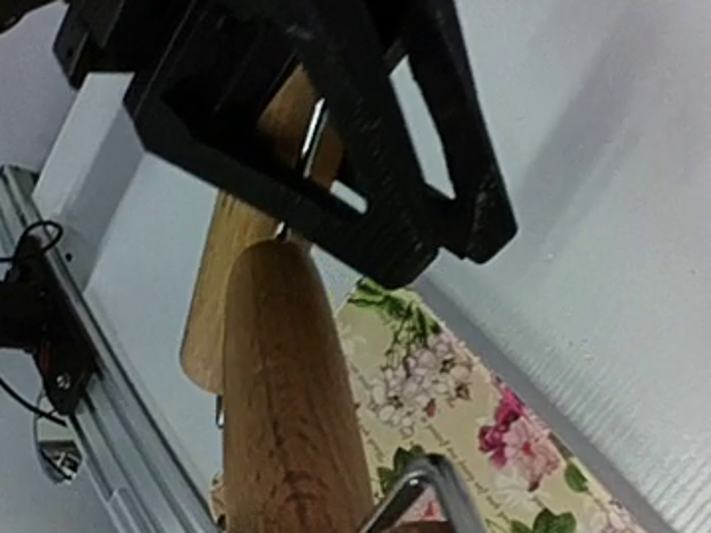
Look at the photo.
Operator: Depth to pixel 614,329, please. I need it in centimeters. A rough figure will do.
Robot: About 31 centimeters
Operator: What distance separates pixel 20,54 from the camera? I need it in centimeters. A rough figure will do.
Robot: About 62 centimeters
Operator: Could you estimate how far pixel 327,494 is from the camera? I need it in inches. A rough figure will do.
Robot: About 5 inches
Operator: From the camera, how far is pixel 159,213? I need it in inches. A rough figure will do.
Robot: About 21 inches
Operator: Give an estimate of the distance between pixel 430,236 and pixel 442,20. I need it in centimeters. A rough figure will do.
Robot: About 7 centimeters
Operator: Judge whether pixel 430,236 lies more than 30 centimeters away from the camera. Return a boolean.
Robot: False
